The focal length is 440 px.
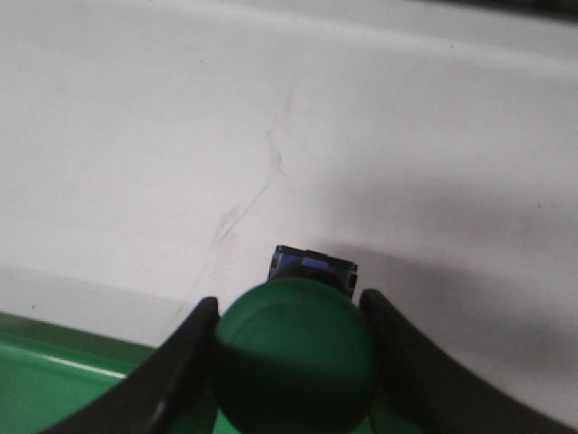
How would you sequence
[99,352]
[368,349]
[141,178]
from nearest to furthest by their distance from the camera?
[368,349] < [99,352] < [141,178]

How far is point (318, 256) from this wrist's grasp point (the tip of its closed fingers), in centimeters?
4.0

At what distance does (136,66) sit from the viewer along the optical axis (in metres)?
0.225

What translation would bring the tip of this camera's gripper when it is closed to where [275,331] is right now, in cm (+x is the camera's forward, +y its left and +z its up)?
(-1.9, 0.5, 0.5)

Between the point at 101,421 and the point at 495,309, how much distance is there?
188 millimetres

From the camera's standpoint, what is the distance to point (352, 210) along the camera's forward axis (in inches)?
8.40

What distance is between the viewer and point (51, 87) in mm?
230

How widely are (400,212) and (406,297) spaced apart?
40mm

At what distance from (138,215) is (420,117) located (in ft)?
0.477

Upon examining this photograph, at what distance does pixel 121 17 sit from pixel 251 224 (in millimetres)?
124

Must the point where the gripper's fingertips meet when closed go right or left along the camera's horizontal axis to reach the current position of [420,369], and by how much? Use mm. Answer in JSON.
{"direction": "right", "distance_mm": 20}

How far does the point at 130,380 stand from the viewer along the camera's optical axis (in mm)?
77

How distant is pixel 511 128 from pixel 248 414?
0.177 meters

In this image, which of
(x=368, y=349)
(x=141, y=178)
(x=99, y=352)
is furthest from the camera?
(x=141, y=178)

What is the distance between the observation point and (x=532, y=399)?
204mm

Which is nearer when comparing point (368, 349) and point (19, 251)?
point (368, 349)

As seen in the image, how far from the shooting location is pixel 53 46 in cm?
23.0

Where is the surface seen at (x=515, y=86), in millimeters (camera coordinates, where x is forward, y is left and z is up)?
(208, -106, 56)

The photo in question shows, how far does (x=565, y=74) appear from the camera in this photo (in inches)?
8.10

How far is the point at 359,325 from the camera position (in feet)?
0.323

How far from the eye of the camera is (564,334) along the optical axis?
0.204 metres

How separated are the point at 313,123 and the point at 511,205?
0.099 metres

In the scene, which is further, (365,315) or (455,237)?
(455,237)

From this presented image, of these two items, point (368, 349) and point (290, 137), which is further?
point (290, 137)

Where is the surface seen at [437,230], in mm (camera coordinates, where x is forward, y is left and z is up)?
(210, -71, -11)

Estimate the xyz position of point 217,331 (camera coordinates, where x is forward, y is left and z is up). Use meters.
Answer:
(0.098, 0.015, -0.028)

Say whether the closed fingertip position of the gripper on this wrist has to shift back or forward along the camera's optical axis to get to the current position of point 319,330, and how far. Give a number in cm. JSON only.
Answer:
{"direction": "back", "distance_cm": 1.9}
